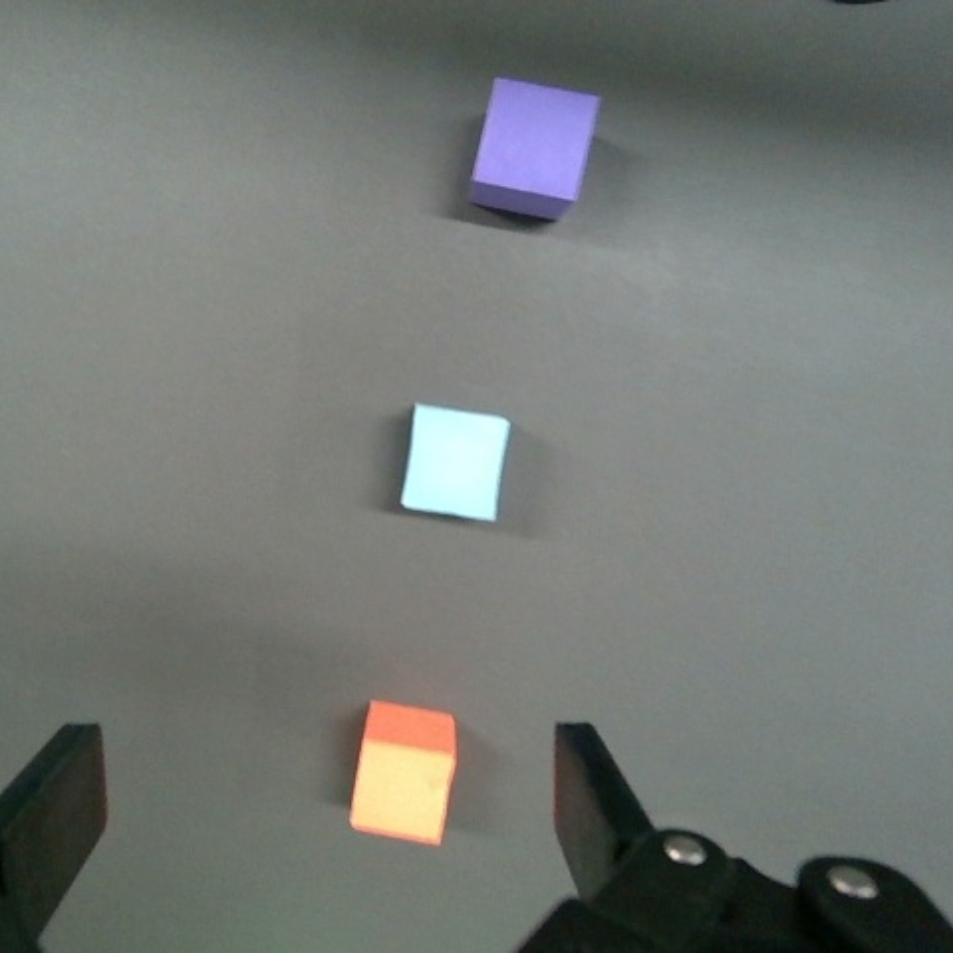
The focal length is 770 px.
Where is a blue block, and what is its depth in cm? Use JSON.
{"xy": [455, 461], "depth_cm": 48.1}
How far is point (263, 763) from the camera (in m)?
0.573
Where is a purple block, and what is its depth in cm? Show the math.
Position in the image: (535, 145)
Opposite edges: (479, 137), (585, 162)
Apparent size = sqrt((585 - 479)^2 + (162 - 137)^2) = 109 px
Actual size: about 6.4 cm
Depth = focal length * actual size / apparent size = 770 * 6.4 / 109 = 45.2 cm
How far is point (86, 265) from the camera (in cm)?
53.6
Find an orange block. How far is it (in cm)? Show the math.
Position in the image: (404, 769)
Opposite edges: (393, 836), (417, 707)
Apparent size = sqrt((417 - 393)^2 + (836 - 707)^2) = 131 px
Actual size: about 8.6 cm
Depth = focal length * actual size / apparent size = 770 * 8.6 / 131 = 50.5 cm
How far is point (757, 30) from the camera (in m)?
0.481
